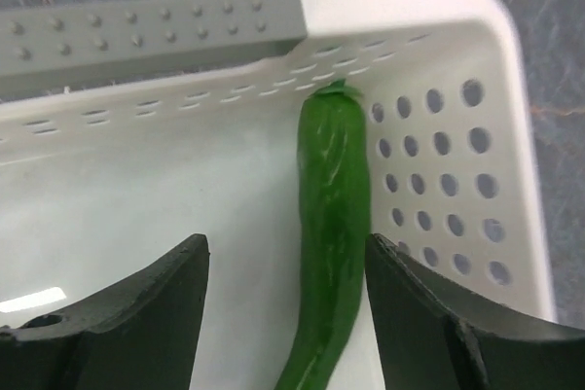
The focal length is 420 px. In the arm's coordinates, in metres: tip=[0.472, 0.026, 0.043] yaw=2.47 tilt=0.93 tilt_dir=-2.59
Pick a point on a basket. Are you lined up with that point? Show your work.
Basket: at (464, 76)
Where the gripper would land if lowered straight down: (257, 232)
Gap right in the picture ≈ 0.038 m
Gap up in the picture ≈ 0.053 m
Picture right, in the arm's axes = (cos(yaw), sin(yaw)) = (cos(2.47), sin(2.47)) = (-0.783, 0.622)
Picture up, in the arm's axes = (-sin(yaw), cos(yaw)) = (-0.622, -0.783)
Move = gap right * picture right + gap up * picture up = 0.038 * (-0.783, 0.622) + 0.053 * (-0.622, -0.783) = (-0.063, -0.018) m
Target = tip + move = (0.472, 0.026) + (-0.063, -0.018) = (0.409, 0.008) m
Length of the move = sqrt((-0.063)^2 + (-0.018)^2) = 0.066 m
Lined up (within 0.02 m)? 0.066 >= 0.02, so no
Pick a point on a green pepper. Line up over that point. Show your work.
Green pepper: at (331, 222)
Where the gripper would land if lowered straight down: (257, 232)
Gap right in the picture ≈ 0.021 m
Gap up in the picture ≈ 0.005 m
Picture right, in the arm's axes = (cos(yaw), sin(yaw)) = (cos(2.47), sin(2.47)) = (-0.783, 0.622)
Picture up, in the arm's axes = (-sin(yaw), cos(yaw)) = (-0.622, -0.783)
Move = gap right * picture right + gap up * picture up = 0.021 * (-0.783, 0.622) + 0.005 * (-0.622, -0.783) = (-0.020, 0.009) m
Target = tip + move = (0.472, 0.026) + (-0.020, 0.009) = (0.452, 0.035) m
Length of the move = sqrt((-0.020)^2 + 0.009^2) = 0.022 m
Lined up already (within 0.02 m)? 0.022 >= 0.02, so no
